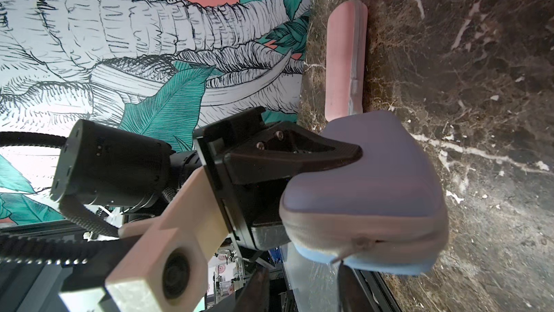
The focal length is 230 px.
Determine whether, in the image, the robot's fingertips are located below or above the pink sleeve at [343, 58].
Below.
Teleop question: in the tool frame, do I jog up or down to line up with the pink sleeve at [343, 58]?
Up.
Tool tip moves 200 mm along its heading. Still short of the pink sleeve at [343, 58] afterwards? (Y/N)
Y.
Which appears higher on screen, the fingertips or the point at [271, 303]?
The fingertips.
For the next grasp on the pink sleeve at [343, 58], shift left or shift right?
Right.
